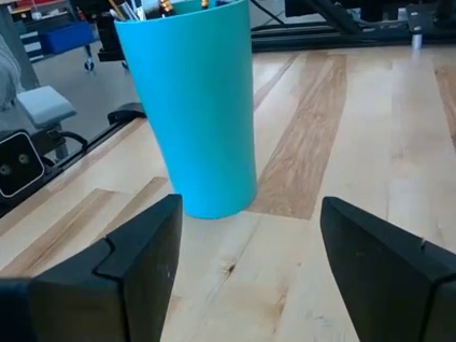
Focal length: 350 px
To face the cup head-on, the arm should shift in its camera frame up.
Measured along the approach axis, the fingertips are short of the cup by 0.093 meters.
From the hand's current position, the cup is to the left.
